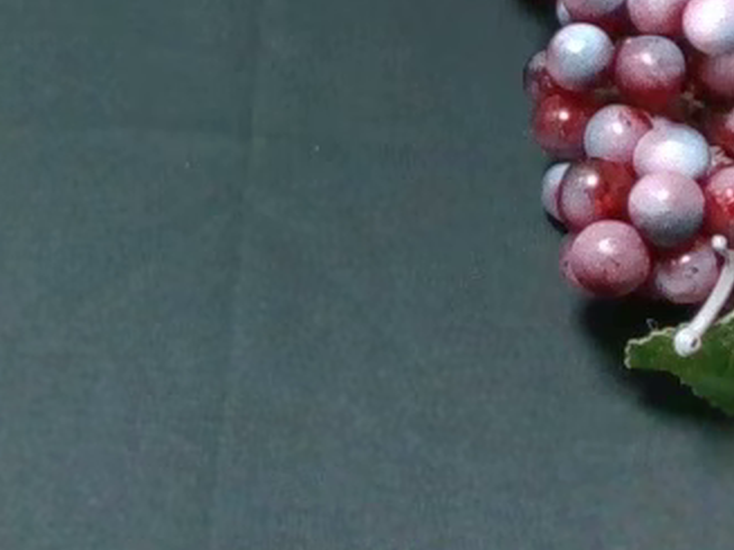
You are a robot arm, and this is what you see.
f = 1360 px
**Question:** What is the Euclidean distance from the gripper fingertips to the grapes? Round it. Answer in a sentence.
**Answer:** The grapes is 26cm away.

